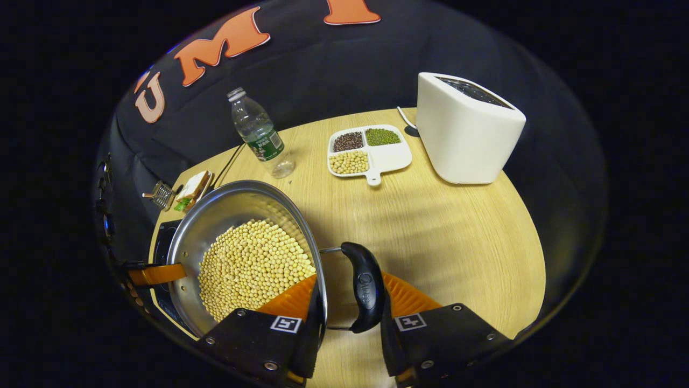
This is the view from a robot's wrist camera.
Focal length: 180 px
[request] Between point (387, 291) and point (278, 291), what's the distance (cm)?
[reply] 12.9 cm.
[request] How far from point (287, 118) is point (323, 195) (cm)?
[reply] 39.1 cm.
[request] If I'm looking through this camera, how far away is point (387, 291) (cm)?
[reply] 10.3 cm.
